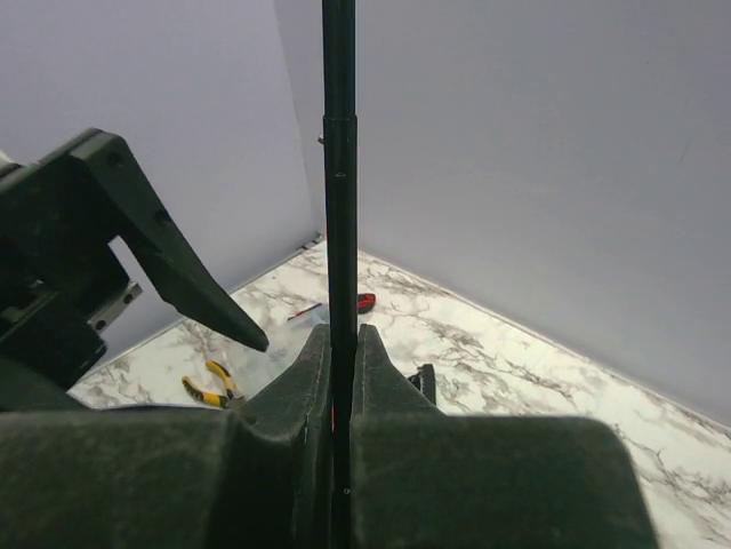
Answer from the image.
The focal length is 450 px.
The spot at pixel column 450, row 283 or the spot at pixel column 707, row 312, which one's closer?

spot at pixel column 707, row 312

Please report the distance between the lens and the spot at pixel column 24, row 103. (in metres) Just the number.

0.572

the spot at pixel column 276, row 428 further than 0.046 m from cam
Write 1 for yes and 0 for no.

1

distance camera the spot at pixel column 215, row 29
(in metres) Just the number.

0.712

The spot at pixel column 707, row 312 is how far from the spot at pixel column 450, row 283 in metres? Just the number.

0.385

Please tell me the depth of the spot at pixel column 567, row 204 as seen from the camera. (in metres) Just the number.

0.586

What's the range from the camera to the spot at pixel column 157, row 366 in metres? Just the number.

0.720

